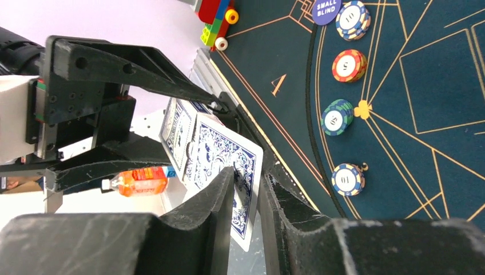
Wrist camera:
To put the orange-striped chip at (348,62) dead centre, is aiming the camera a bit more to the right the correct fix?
yes

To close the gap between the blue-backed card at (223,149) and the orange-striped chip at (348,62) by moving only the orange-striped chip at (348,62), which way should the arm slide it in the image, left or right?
left

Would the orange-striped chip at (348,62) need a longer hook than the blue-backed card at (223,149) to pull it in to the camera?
yes

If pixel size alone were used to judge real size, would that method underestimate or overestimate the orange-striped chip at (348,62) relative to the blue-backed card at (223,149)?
underestimate

